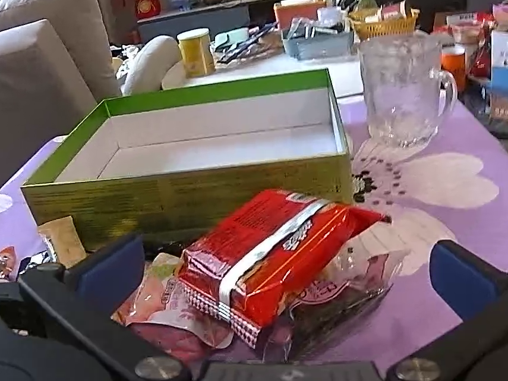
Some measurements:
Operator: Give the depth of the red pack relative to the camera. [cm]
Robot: 21.4 cm
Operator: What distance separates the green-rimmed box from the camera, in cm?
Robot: 49.1 cm
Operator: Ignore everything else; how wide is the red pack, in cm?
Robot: 9.0 cm
